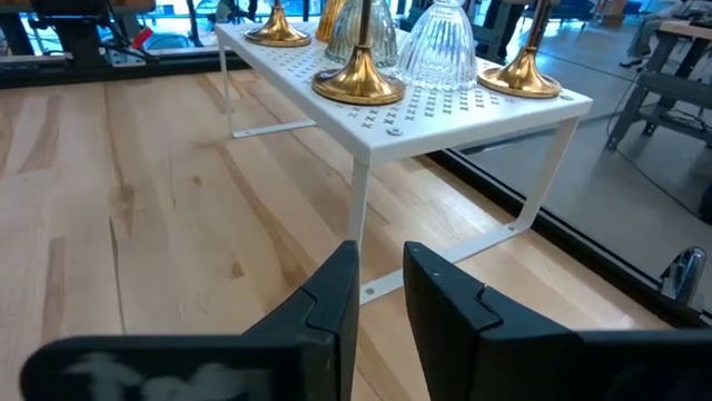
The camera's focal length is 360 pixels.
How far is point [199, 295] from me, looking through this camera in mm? About 270 millimetres.
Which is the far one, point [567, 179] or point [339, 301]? Point [567, 179].
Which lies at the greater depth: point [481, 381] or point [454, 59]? Point [454, 59].
